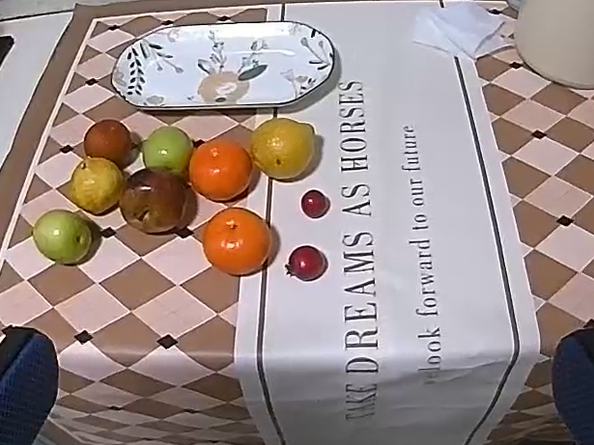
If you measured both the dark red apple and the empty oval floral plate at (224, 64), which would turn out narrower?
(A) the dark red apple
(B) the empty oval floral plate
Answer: (A) the dark red apple
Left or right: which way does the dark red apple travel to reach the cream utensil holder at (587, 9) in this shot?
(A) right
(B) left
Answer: (A) right
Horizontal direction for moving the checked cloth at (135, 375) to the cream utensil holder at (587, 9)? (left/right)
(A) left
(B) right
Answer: (B) right
